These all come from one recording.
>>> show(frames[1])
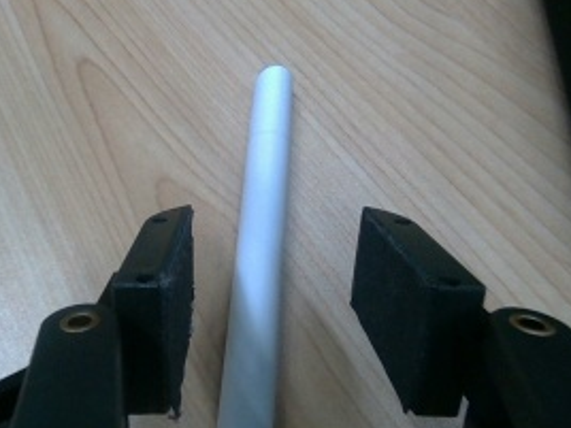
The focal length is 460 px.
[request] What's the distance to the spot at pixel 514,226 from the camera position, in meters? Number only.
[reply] 0.14
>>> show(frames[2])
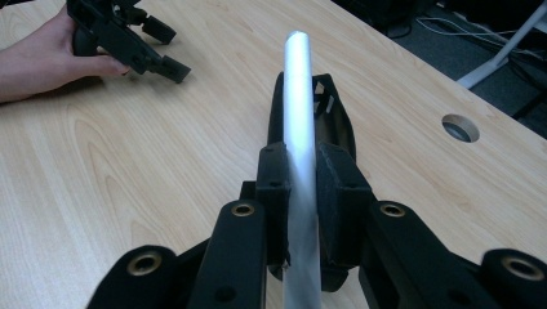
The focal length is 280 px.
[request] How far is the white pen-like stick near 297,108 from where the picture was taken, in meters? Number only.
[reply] 0.12
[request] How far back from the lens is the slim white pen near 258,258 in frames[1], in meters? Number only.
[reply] 0.12
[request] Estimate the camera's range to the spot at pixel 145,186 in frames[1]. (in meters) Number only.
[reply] 0.13
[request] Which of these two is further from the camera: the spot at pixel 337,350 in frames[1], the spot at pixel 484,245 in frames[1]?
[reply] spot at pixel 484,245 in frames[1]
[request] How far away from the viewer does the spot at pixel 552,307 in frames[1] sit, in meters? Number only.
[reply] 0.13
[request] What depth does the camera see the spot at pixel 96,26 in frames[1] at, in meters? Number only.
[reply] 0.17
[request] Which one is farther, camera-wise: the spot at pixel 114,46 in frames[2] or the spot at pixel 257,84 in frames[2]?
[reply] spot at pixel 257,84 in frames[2]
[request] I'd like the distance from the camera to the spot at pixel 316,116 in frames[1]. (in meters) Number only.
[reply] 0.16
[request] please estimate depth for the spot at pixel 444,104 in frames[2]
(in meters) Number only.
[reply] 0.40
